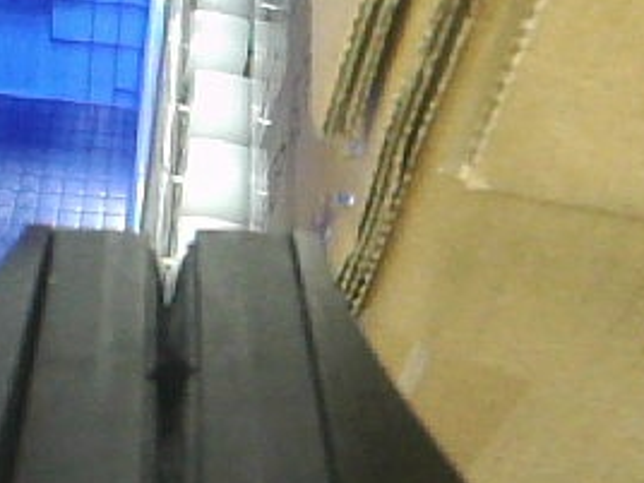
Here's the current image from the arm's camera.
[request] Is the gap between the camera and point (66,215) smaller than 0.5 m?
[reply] Nope.
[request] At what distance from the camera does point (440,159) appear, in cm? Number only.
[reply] 18.9
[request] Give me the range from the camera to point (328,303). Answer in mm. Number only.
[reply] 100
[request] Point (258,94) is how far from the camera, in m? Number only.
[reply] 0.391
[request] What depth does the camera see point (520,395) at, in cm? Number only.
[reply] 22.7
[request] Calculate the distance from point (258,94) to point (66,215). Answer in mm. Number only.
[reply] 671
